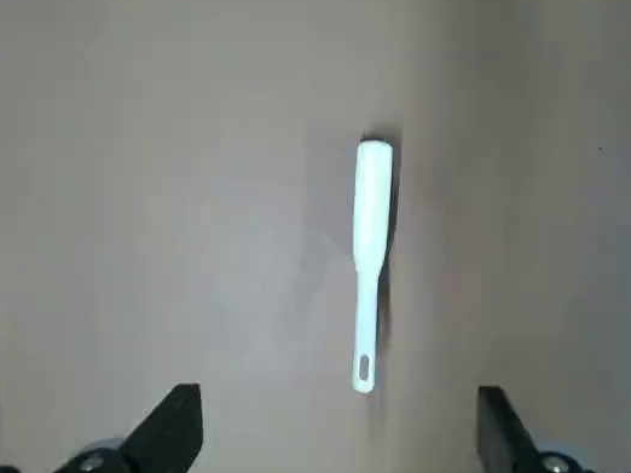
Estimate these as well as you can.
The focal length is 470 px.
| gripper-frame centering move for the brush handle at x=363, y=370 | 0.1 inches to the left, 5.5 inches down |
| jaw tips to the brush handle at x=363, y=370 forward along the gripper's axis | 13.9 inches |
